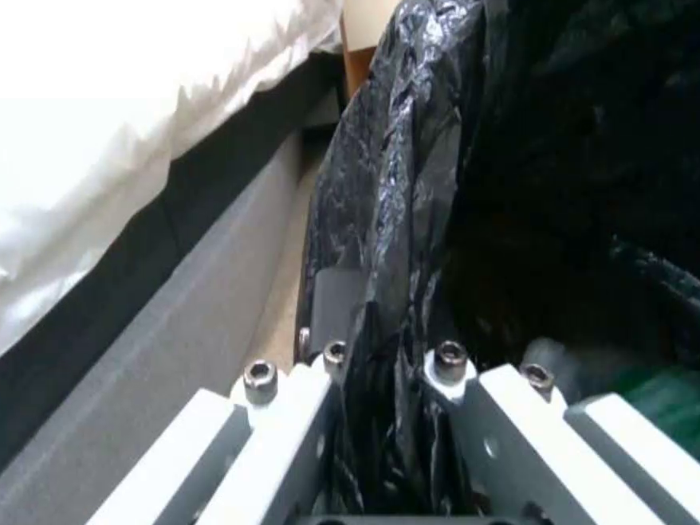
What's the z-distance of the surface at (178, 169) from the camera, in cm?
54.5 centimeters
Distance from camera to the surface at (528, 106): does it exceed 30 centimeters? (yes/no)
no
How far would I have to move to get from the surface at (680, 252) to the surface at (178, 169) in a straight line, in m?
0.546 meters
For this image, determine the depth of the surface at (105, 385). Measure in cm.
41.5 centimeters
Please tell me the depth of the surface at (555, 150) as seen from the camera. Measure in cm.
17.0 centimeters
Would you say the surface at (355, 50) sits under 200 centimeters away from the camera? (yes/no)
yes
